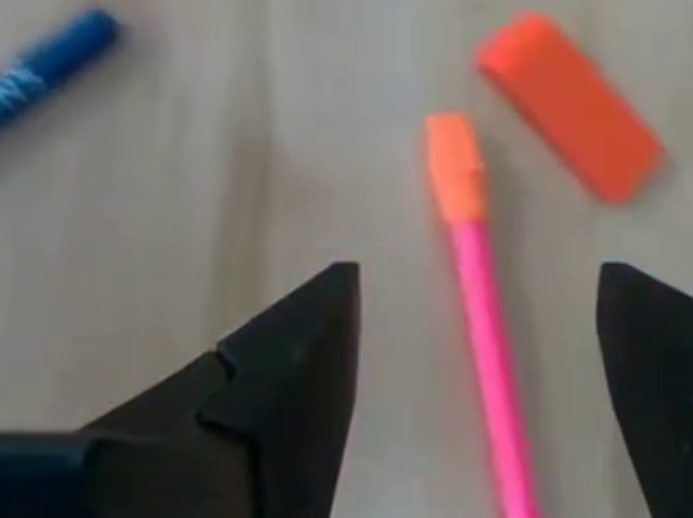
Query: Starting a slow upward pan at the bottom of the picture, which would a viewer see before the other: the orange eraser cap at pixel (454, 147) or the orange eraser block at pixel (532, 61)?
Result: The orange eraser cap.
Query: A hand reaching in from which edge of the photo is less likely to knock the orange eraser cap at pixel (454, 147), left or right?
Result: Left.
Query: If the camera swivels sideways, in which direction, left or right, does the orange eraser cap at pixel (454, 147) get centred before it is lost?
Result: Right.
